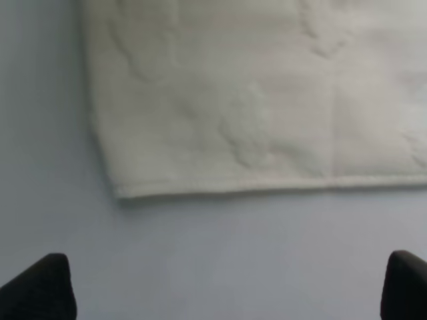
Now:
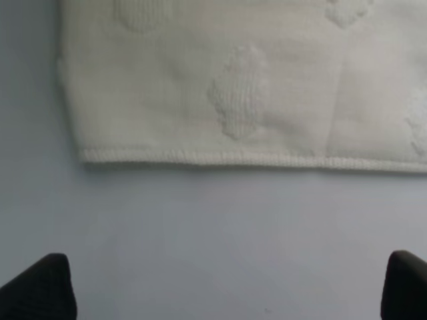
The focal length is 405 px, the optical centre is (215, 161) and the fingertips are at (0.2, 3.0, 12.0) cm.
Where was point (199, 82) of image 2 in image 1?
[209, 119]
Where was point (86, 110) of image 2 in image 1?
[116, 152]
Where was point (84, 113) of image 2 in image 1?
[114, 154]
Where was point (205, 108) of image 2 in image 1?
[217, 141]
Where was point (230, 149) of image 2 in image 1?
[245, 175]
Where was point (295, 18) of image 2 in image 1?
[283, 53]
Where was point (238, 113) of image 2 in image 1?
[247, 143]
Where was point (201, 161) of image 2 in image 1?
[221, 189]
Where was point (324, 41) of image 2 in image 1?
[312, 71]
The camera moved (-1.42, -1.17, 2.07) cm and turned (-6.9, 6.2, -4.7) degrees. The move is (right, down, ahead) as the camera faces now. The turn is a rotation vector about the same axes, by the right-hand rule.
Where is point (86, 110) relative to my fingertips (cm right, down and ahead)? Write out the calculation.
Match in image 1: (116, 152)
Lens distortion: small
Corrected for the turn = (116, 152) rotated by (6.9, -6.2, 4.7) degrees = (70, 91)
Shift in y = 91 - 110 = -19 px
Pixels from centre = 91 - 161 = -70 px
Depth = (focal length * move down - pixels from centre * move ahead) / shift = (405 * (-1.17) - (-70) * 2.07) / (-19) = (-473.85 - (-144.9)) / (-19) = -328.95 / (-19) = 17.3 cm
Right of the camera = (x - centre x) * depth / focal length = (86 - 215) * 17.3 / 405 = -5.5 cm
Down from the camera = (y - centre y) * depth / focal length = (110 - 161) * 17.3 / 405 = -2.2 cm
From the fingertips = (right, down, depth) - fingertips = (-5.5, -2.2, 17.3) - (0.2, 3.0, 12.0) = (-5.7, -5.2, 5.3) cm
Would the fingertips close on that exact spot? no
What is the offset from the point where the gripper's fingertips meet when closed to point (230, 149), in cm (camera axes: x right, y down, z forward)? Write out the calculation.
Match in image 1: (245, 175)
Lens distortion: small
Corrected for the turn = (245, 175) rotated by (6.9, -6.2, 4.7) degrees = (202, 127)
Shift in x = 202 - 230 = -28 px
Pixels from centre = 202 - 215 = -13 px
Depth = (focal length * move right - pixels from centre * move ahead) / shift = (405 * (-1.42) - (-13) * 2.07) / (-28) = (-575.1 - (-26.91)) / (-28) = -548.19 / (-28) = 19.6 cm
Right of the camera = (x - centre x) * depth / focal length = (230 - 215) * 19.6 / 405 = 0.7 cm
Down from the camera = (y - centre y) * depth / focal length = (149 - 161) * 19.6 / 405 = -0.6 cm
From the fingertips = (right, down, depth) - fingertips = (0.7, -0.6, 19.6) - (0.2, 3.0, 12.0) = (0.5, -3.6, 7.6) cm
Would the fingertips close on that exact spot? no
